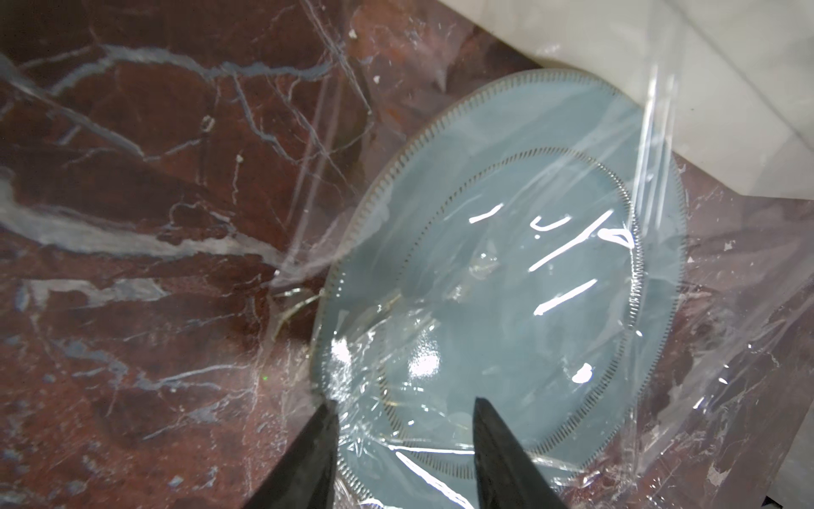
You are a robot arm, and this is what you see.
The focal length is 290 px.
Lining my fingers up with the plate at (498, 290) takes a sideways move of 4.4 cm to the right.
In the gripper's frame, the plate sits relative to its pointing line, up or down, at 1.2 cm up.
Along where the gripper points, the separation between its tips and the plate is 5.2 cm.
